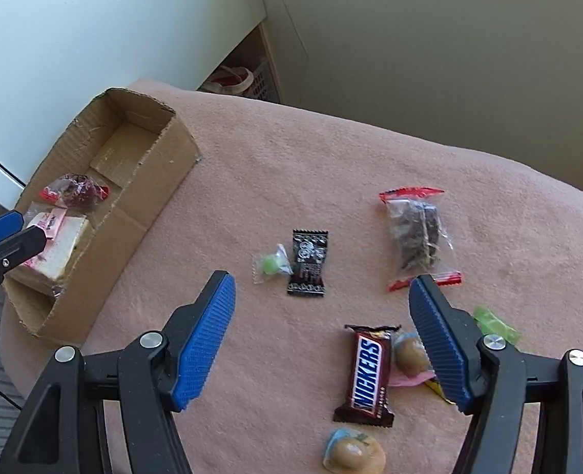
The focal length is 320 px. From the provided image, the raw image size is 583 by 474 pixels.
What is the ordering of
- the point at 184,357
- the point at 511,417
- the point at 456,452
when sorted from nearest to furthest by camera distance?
the point at 511,417 < the point at 184,357 < the point at 456,452

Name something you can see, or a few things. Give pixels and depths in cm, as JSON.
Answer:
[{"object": "green wrapper", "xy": [497, 321], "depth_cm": 19.3}, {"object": "green sweet", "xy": [271, 265], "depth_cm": 24.1}, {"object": "black sachet", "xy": [309, 262], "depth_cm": 23.9}]

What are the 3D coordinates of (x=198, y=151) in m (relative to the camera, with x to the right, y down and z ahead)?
(-0.097, -0.085, 0.306)

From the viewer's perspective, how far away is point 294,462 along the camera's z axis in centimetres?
19.1

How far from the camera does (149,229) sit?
0.29 meters

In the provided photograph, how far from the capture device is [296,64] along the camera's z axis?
0.71m

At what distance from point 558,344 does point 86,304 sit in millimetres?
404

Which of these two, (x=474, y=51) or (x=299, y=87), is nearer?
(x=474, y=51)

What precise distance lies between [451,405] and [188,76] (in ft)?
2.05

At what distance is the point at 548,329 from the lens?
0.18 m

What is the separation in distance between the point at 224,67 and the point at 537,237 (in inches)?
30.43

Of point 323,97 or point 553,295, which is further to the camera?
point 323,97

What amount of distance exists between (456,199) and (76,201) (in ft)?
1.24

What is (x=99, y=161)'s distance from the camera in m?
0.34

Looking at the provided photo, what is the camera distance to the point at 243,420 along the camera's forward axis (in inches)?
8.27

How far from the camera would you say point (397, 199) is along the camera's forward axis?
23.1cm

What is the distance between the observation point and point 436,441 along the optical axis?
175 millimetres

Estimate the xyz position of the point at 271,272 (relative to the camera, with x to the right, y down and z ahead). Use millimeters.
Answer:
(-16, 27, 242)
